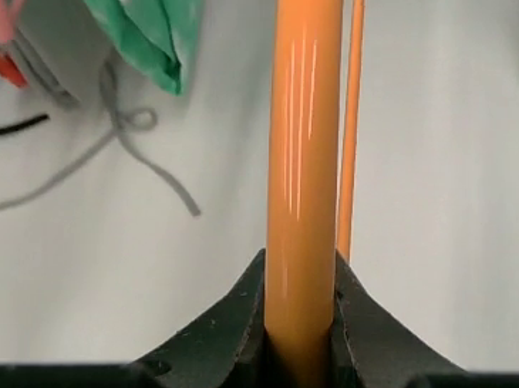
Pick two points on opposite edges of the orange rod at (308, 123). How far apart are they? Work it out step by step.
Actual size ≈ 1.1 cm
Opposite edges: (270, 122), (337, 125)
Apparent size = sqrt((337 - 270)^2 + (125 - 122)^2) = 67 px
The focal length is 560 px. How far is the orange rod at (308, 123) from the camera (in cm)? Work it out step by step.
Depth = focal length * actual size / apparent size = 560 * 1.1 / 67 = 9.2 cm
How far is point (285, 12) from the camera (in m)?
0.092
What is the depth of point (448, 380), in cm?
3.5
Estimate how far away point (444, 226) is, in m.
0.561
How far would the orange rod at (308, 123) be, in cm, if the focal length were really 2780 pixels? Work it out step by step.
Depth = focal length * actual size / apparent size = 2780 * 1.1 / 67 = 45.6 cm
